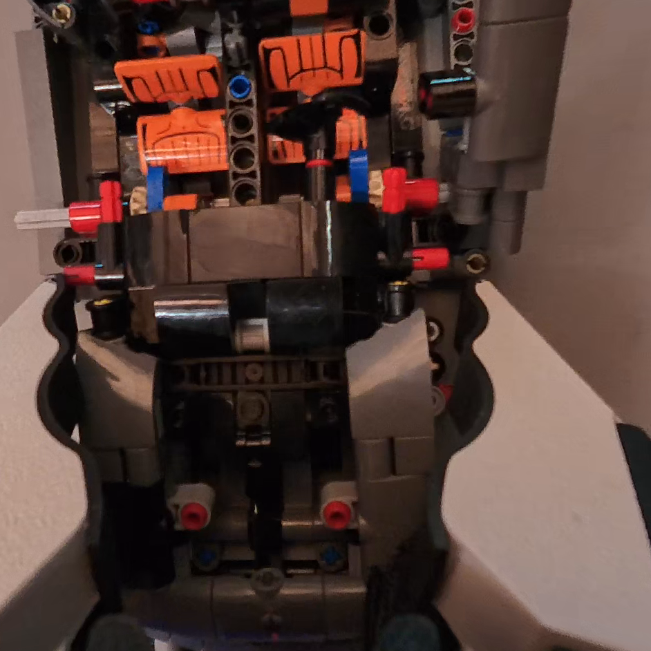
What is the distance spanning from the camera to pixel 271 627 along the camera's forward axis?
0.117m

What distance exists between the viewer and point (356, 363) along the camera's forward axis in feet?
0.364

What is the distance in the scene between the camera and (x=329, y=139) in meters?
0.125

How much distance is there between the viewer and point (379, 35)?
12.3 cm

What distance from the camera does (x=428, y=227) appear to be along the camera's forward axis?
131mm

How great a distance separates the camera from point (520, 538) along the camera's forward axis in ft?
0.235

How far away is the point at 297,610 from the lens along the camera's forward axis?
0.382 feet

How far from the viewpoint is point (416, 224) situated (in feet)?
0.429

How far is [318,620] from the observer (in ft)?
0.383
